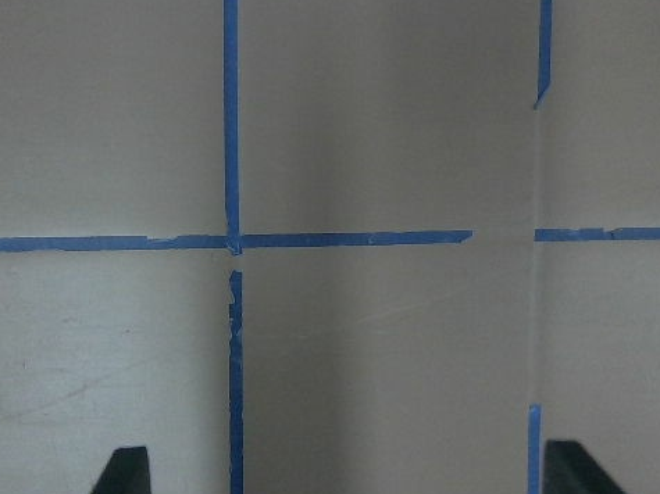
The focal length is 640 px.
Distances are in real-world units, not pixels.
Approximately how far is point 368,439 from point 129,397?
18.6 centimetres

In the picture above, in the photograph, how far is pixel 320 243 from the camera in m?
0.488

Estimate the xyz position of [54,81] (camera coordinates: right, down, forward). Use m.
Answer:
(-0.194, -0.117, 0.440)

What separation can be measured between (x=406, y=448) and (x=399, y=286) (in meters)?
0.129

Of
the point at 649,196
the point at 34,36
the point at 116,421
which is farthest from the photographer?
the point at 649,196

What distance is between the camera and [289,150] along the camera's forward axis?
18.78 inches

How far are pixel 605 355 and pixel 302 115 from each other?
31.5cm

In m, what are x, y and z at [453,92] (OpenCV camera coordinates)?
(0.095, -0.119, 0.498)

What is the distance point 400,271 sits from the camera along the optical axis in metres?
0.502

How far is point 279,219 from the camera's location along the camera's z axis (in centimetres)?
48.0

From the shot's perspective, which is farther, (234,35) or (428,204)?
(428,204)

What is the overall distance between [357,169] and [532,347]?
0.664ft

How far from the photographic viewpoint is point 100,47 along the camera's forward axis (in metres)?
0.444

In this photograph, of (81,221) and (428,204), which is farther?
(428,204)

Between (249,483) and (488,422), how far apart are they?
19.5cm

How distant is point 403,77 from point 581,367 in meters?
0.276

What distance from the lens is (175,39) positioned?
0.454m

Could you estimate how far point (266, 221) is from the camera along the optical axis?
1.570ft

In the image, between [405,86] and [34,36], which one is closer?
[34,36]

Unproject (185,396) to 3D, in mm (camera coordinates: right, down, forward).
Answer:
(-108, 111, 478)

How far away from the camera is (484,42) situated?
499 mm

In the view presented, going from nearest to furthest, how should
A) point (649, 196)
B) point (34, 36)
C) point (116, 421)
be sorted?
point (34, 36), point (116, 421), point (649, 196)

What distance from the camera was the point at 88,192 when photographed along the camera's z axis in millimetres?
452
